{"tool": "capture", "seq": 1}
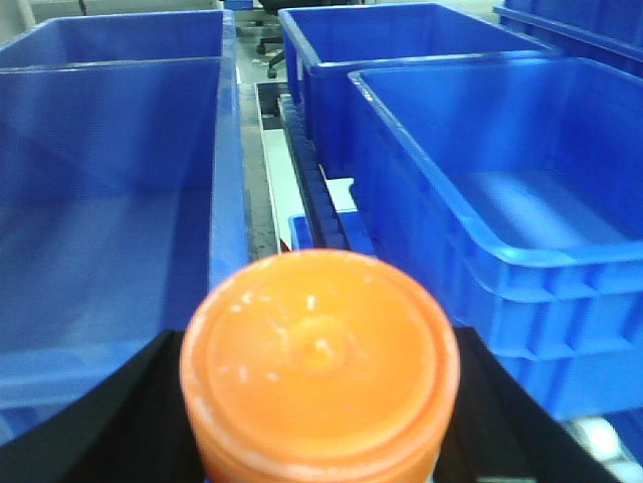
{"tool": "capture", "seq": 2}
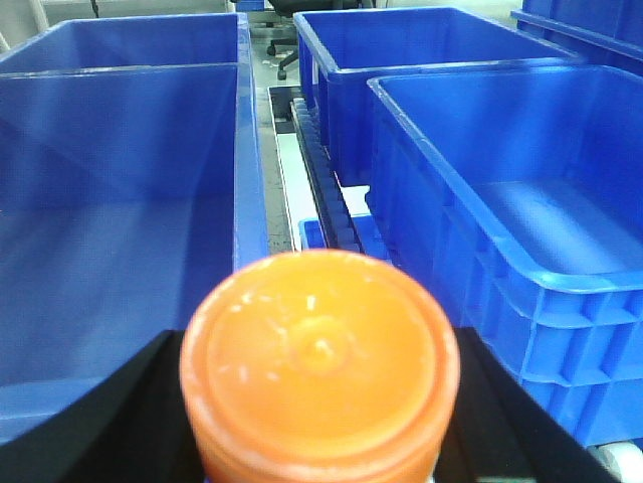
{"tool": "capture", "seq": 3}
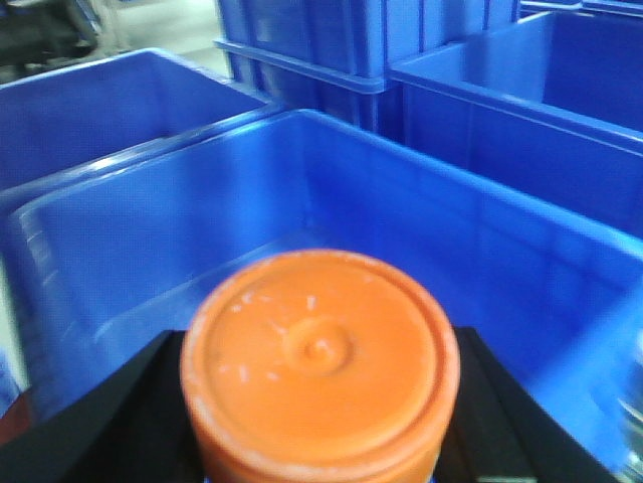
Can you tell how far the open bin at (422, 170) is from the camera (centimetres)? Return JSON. {"value_cm": 43.7}
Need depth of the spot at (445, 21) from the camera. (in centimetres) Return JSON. {"value_cm": 66.9}
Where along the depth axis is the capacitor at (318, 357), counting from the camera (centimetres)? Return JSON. {"value_cm": 8.5}
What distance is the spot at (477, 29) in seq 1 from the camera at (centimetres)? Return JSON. {"value_cm": 86.1}
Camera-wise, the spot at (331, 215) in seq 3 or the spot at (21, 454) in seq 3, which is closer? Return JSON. {"value": "spot at (21, 454) in seq 3"}
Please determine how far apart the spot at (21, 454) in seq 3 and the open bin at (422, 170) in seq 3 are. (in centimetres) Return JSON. {"value_cm": 40.1}
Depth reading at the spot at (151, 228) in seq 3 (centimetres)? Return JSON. {"value_cm": 52.6}
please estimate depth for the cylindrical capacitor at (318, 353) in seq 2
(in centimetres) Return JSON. {"value_cm": 8.6}
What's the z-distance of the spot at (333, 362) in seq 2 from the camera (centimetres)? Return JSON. {"value_cm": 8.4}
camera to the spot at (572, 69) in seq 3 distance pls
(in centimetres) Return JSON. {"value_cm": 77.9}
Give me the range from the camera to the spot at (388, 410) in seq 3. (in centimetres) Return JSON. {"value_cm": 7.7}
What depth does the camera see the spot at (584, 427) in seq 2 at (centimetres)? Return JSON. {"value_cm": 33.5}
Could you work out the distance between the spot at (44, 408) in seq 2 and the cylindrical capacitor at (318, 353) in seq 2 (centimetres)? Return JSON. {"value_cm": 17.4}
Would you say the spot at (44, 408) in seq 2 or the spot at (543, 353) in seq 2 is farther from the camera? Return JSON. {"value": "spot at (543, 353) in seq 2"}
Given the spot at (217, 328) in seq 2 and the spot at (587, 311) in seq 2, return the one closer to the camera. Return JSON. {"value": "spot at (217, 328) in seq 2"}
